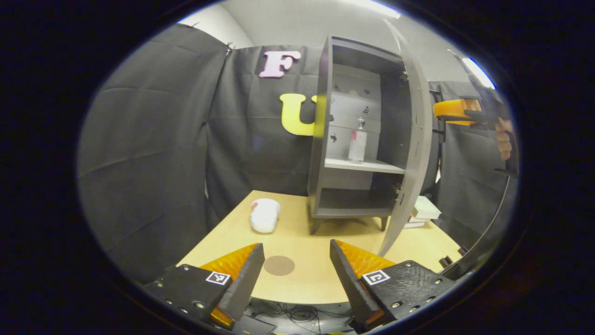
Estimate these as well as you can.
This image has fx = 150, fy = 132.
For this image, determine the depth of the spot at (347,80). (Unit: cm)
Close to 69 centimetres.
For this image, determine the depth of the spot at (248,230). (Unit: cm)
Close to 63 centimetres.
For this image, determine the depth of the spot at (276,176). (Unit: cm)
Close to 109 centimetres.
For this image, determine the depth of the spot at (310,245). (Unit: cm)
Close to 57 centimetres.
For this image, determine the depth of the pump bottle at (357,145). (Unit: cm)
Close to 56 centimetres.
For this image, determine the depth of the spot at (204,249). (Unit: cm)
Close to 43 centimetres.
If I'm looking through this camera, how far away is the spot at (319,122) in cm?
The camera is 61 centimetres from the spot at (319,122).
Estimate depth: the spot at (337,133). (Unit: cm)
The depth is 78 centimetres.
